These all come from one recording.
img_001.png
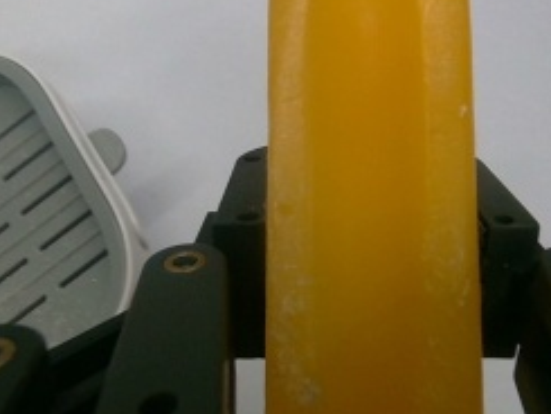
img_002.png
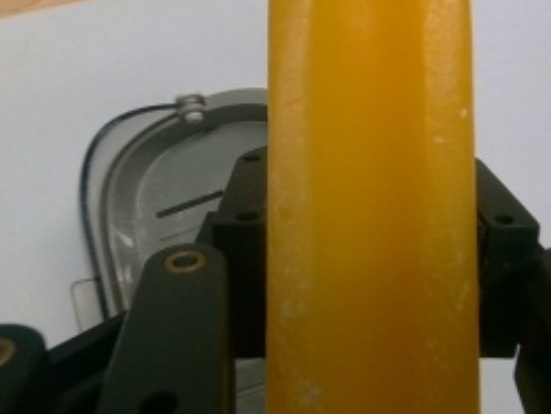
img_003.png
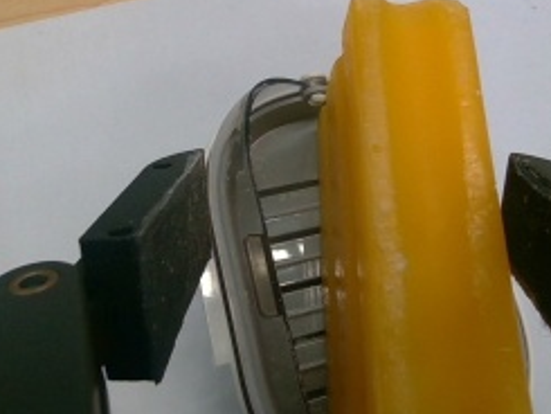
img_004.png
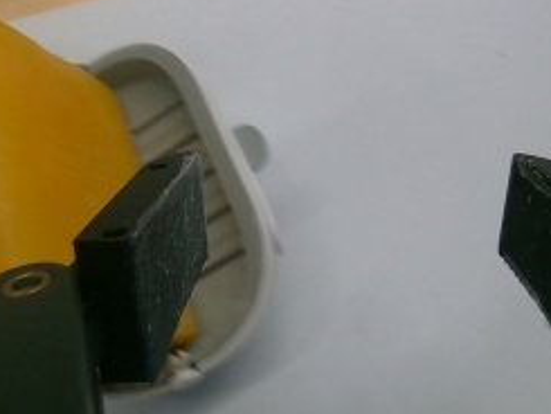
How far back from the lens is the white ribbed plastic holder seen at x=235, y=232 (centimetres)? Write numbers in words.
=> Eighteen centimetres.
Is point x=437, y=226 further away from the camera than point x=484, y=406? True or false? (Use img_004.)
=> True.
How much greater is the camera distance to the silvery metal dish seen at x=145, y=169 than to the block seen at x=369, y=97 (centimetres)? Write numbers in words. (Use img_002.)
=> Ten centimetres.
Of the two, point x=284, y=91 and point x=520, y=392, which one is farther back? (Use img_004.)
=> Point x=284, y=91.
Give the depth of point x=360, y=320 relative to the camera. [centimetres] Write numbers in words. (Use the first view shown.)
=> Seven centimetres.
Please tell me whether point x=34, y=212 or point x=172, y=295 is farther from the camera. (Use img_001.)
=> Point x=34, y=212.
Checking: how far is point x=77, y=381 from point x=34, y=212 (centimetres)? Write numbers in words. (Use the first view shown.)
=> Fourteen centimetres.
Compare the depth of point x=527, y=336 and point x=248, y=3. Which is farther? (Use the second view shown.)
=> Point x=248, y=3.
